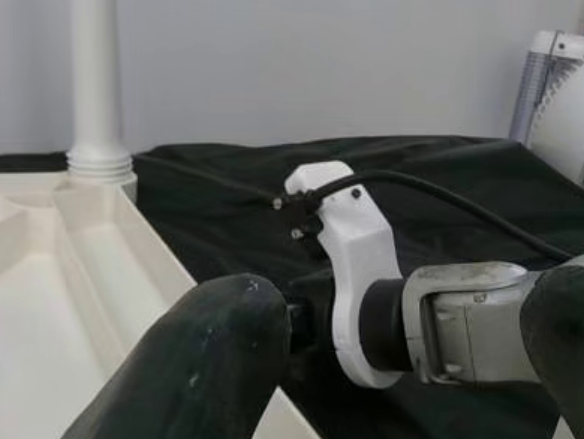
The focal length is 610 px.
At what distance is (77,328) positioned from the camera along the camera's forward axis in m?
0.36

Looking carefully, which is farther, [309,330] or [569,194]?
[569,194]

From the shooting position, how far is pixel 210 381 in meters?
0.07

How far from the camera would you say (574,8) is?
95.4 cm

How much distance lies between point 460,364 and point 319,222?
0.11 meters

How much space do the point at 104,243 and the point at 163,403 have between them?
16.00 inches

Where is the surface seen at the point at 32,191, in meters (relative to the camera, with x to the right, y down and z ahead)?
(-0.192, -0.020, 0.480)

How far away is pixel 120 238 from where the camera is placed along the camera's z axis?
0.46 metres

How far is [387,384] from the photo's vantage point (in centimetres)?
33.5

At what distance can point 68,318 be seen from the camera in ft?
1.21

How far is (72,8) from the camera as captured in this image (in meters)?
0.51

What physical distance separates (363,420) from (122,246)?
21.6cm

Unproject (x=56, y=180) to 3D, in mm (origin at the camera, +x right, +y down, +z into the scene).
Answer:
(-183, -30, 502)

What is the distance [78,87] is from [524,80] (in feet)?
2.19

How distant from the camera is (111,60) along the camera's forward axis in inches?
20.52

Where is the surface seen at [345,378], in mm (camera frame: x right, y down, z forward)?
(31, 92, 347)

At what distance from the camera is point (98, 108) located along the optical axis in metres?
0.52

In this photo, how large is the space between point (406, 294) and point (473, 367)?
5.0 centimetres

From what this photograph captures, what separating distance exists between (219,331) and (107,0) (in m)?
0.49
